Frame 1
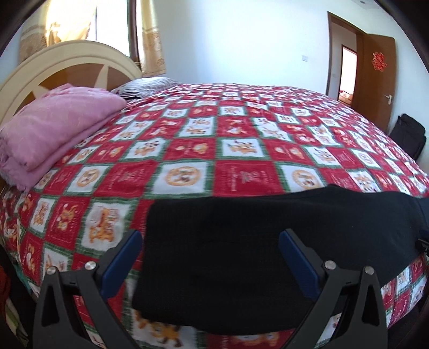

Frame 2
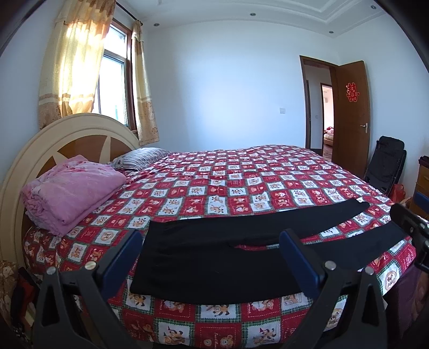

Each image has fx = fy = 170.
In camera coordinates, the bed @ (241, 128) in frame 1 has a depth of 382 millimeters.
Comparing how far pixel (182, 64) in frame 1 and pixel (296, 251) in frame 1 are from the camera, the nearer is pixel (296, 251) in frame 1.
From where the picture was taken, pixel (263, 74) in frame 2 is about 2053 millimeters away.
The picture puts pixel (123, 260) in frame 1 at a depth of 76 millimeters.
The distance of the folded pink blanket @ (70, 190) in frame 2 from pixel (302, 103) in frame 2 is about 2995 millimeters.
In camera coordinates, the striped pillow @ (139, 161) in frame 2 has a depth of 1289 millimeters.
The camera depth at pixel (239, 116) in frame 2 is 2354 millimeters.
